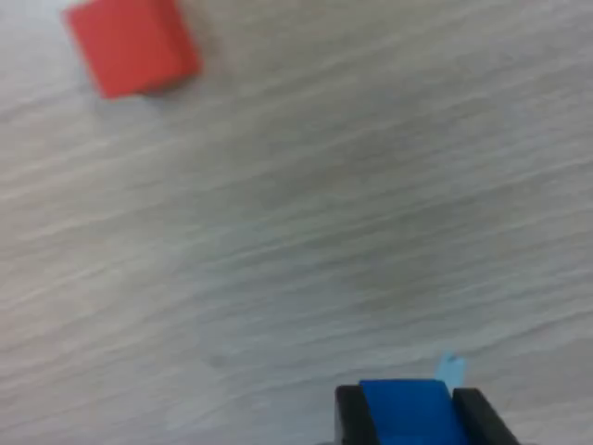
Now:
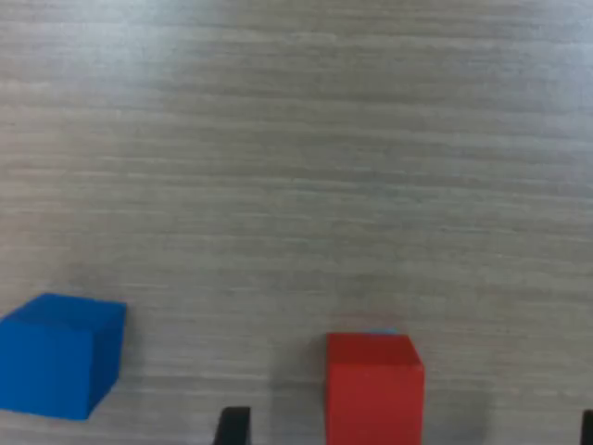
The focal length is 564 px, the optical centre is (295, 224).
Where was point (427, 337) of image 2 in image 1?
out of view
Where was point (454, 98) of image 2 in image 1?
out of view
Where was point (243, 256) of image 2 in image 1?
out of view
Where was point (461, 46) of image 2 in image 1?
out of view
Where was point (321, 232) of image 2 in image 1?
out of view
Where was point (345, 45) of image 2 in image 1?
out of view
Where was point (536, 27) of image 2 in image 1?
out of view
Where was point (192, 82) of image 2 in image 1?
out of view
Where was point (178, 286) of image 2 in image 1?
out of view
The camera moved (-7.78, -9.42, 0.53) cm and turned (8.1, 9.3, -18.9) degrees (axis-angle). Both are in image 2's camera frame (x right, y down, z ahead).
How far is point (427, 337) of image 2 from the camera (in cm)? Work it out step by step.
Same point in image 1: out of view, so can't triangulate
Depth by eye ~ 17.5 cm
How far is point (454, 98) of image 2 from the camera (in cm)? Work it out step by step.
Same point in image 1: out of view, so can't triangulate
Depth by eye ~ 16.4 cm
